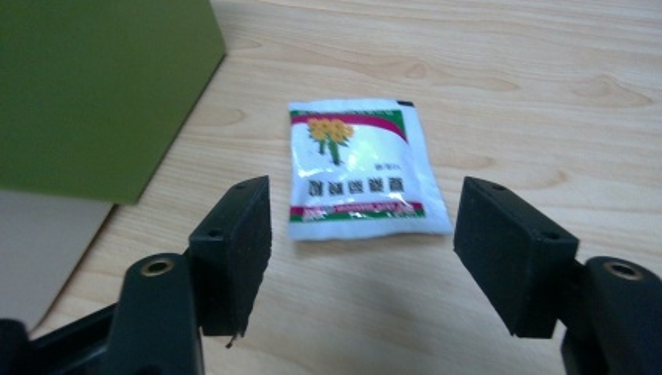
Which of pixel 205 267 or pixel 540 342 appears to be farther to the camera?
pixel 540 342

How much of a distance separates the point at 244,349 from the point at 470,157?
0.135 m

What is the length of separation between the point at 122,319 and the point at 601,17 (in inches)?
11.97

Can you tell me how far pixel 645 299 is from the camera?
5.7 centimetres

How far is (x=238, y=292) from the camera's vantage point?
7.3 centimetres

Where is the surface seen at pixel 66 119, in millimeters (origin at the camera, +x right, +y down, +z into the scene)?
(-96, -25, 122)

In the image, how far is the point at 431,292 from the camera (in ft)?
0.443

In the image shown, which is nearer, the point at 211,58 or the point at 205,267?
the point at 205,267

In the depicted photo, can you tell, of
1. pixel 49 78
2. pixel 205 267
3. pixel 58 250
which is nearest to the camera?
pixel 205 267

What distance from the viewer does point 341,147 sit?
0.542 ft

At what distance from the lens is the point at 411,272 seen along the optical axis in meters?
0.140

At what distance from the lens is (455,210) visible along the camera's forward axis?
0.507 feet

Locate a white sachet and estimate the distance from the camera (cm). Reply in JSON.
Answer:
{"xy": [359, 167], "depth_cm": 15.9}

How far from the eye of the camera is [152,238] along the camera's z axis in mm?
155

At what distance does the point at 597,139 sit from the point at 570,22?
0.102 meters

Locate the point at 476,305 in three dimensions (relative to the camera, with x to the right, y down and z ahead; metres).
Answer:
(0.057, 0.046, 0.132)

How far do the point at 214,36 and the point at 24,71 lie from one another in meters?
0.117

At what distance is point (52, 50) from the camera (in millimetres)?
114

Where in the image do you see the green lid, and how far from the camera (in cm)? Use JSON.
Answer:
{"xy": [94, 86], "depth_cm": 13.1}
